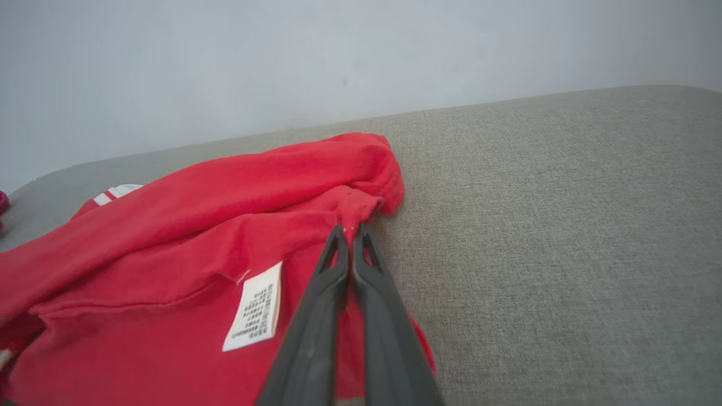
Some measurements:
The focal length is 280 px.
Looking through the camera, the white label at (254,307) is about four inches away.
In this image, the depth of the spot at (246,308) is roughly five inches.
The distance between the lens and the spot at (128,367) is five inches.
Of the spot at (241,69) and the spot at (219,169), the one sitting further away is the spot at (241,69).
